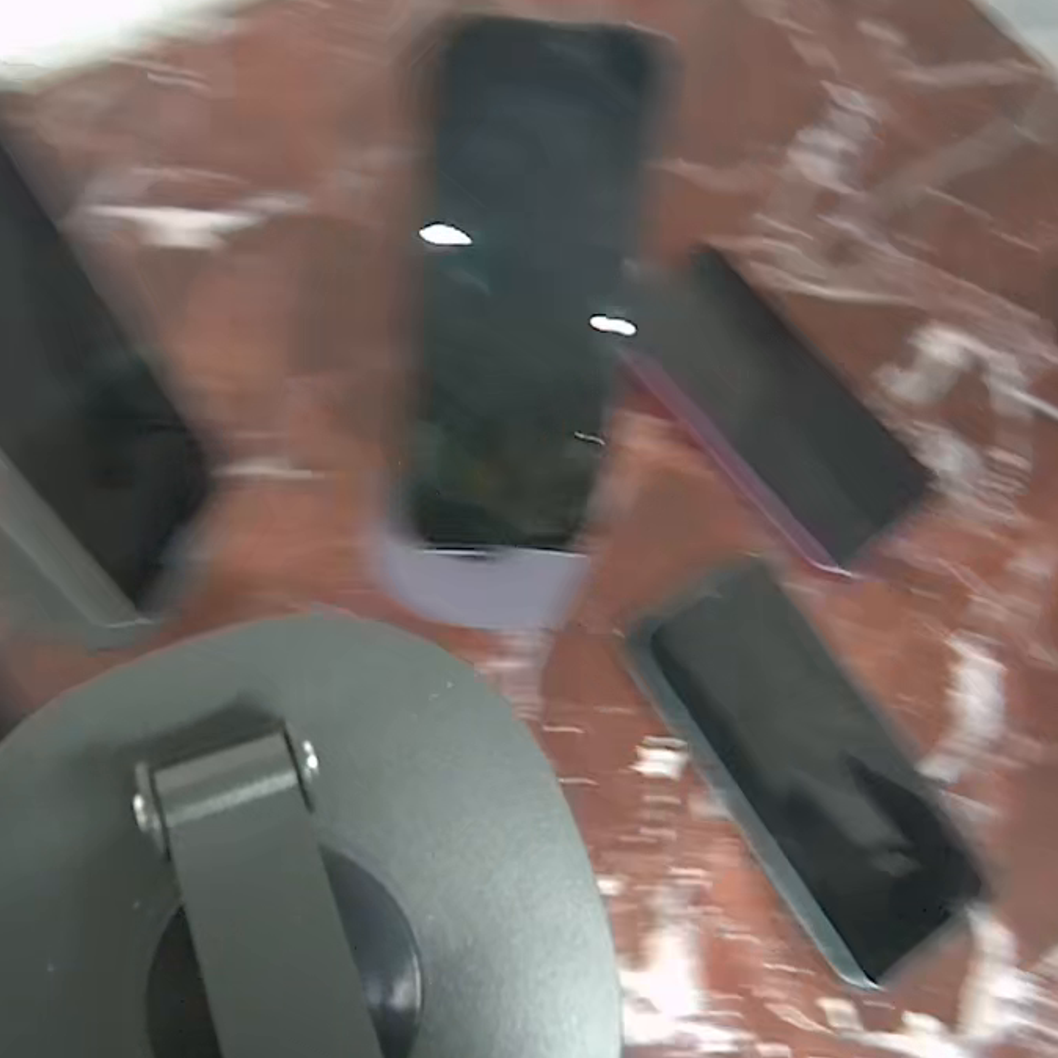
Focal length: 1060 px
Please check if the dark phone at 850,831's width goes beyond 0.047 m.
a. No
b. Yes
b
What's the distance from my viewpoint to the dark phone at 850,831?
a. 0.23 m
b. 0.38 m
b
